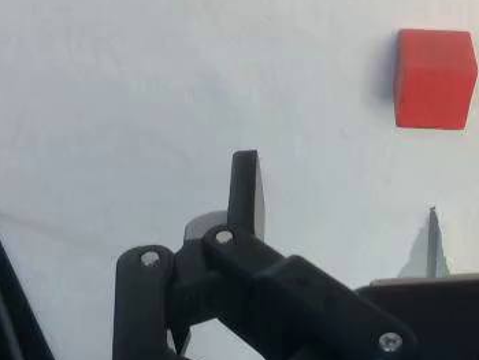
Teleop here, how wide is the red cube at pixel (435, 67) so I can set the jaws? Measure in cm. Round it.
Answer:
5cm
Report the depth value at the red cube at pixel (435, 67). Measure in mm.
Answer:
552mm
